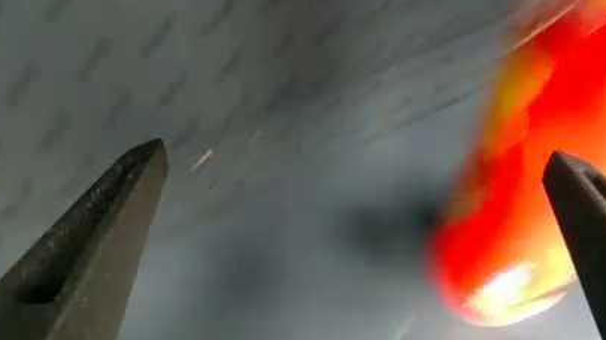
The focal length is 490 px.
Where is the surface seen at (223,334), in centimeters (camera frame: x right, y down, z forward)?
(-3.7, 7.6, 22.4)

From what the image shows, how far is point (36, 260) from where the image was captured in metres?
0.085

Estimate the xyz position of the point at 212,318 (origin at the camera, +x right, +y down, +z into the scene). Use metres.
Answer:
(-0.042, 0.070, 0.228)

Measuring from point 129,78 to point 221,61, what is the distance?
3.8cm

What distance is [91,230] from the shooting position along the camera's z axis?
0.306 feet

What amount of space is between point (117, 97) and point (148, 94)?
0.012 meters

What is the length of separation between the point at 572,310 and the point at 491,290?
0.063m

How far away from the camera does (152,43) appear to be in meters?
0.186

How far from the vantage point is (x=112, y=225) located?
0.094m

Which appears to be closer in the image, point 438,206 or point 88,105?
point 88,105

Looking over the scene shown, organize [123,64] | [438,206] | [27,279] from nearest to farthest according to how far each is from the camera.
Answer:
1. [27,279]
2. [123,64]
3. [438,206]

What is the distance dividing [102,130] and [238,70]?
62mm

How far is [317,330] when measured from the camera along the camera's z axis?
0.225 metres

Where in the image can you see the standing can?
(585, 139)

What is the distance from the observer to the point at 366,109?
11.01 inches

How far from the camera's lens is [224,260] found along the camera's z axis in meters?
0.247

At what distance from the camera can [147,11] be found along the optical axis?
177 mm

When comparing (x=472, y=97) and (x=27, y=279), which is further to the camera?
(x=472, y=97)
